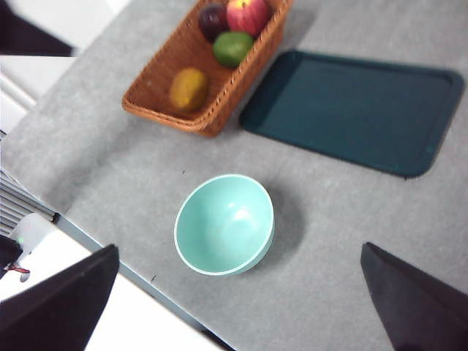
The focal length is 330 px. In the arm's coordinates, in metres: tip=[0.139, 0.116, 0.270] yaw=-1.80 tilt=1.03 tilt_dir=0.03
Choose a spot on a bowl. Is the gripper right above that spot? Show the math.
Bowl: pixel (224, 223)
Spot straight below the gripper: (341, 346)
Offset right in the image ≈ -0.121 m
Offset up in the image ≈ 0.143 m
Image right, in the arm's axes = (cos(yaw), sin(yaw)) = (cos(-1.80), sin(-1.80)) = (-0.227, -0.974)
Image up, in the arm's axes = (-sin(yaw), cos(yaw)) = (0.974, -0.227)
Move = offset right · image right + offset up · image up = -0.121 · (-0.227, -0.974) + 0.143 · (0.974, -0.227) = (0.167, 0.085) m
Target = tip + move = (0.139, 0.116) + (0.167, 0.085) = (0.306, 0.201) m
Distance to move = √(0.167² + 0.085²) = 0.187 m
Lined up (within 0.02 m)? 0.187 ≥ 0.02, so no
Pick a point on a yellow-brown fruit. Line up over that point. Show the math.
Yellow-brown fruit: pixel (187, 89)
Spot straight below the gripper: (341, 346)
Offset right in the image ≈ -0.164 m
Offset up in the image ≈ 0.352 m
Image right, in the arm's axes = (cos(yaw), sin(yaw)) = (cos(-1.80), sin(-1.80)) = (-0.227, -0.974)
Image up, in the arm's axes = (-sin(yaw), cos(yaw)) = (0.974, -0.227)
Move = offset right · image right + offset up · image up = -0.164 · (-0.227, -0.974) + 0.352 · (0.974, -0.227) = (0.380, 0.080) m
Target = tip + move = (0.139, 0.116) + (0.380, 0.080) = (0.519, 0.196) m
Distance to move = √(0.380² + 0.080²) = 0.388 m
Lined up before the move (within 0.02 m)? 0.388 ≥ 0.02, so no
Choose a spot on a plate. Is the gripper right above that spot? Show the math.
Plate: pixel (354, 110)
Spot straight below the gripper: (341, 346)
Offset right in the image ≈ 0.064 m
Offset up in the image ≈ 0.279 m
Image right, in the arm's axes = (cos(yaw), sin(yaw)) = (cos(-1.80), sin(-1.80)) = (-0.227, -0.974)
Image up, in the arm's axes = (-sin(yaw), cos(yaw)) = (0.974, -0.227)
Move = offset right · image right + offset up · image up = 0.064 · (-0.227, -0.974) + 0.279 · (0.974, -0.227) = (0.257, -0.126) m
Target = tip + move = (0.139, 0.116) + (0.257, -0.126) = (0.396, -0.010) m
Distance to move = √(0.257² + (-0.126)²) = 0.286 m
Lined up (within 0.02 m)? 0.286 ≥ 0.02, so no
